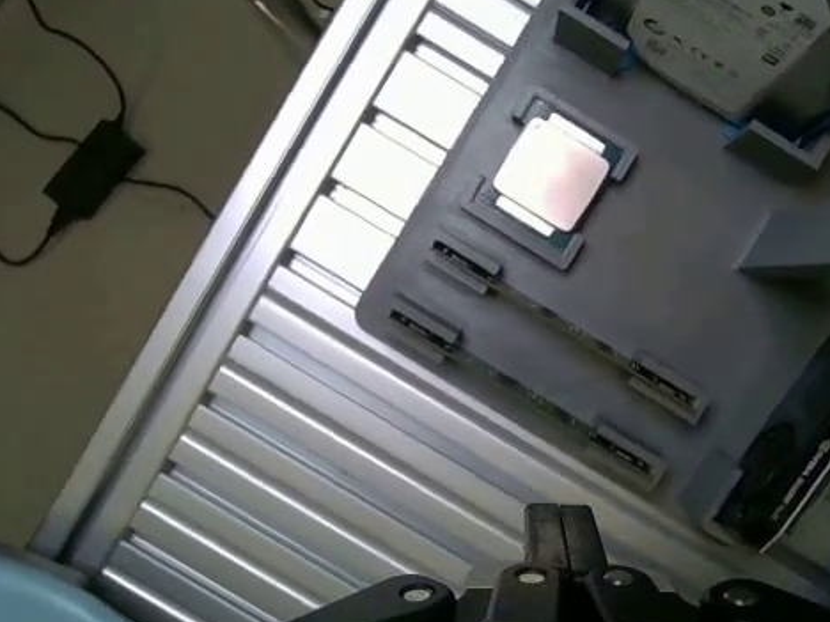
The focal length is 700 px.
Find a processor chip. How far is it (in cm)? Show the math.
Pixel: (552, 172)
Opposite edges: (510, 149), (592, 199)
Apparent size = √((592 - 510)² + (199 - 149)²) = 96 px
Actual size ≈ 4.3 cm
Distance from the camera = focal length × actual size / apparent size = 700 × 4.3 / 96 = 31.4 cm
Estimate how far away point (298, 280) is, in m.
0.340
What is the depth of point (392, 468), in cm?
34.3
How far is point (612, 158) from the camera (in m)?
0.314
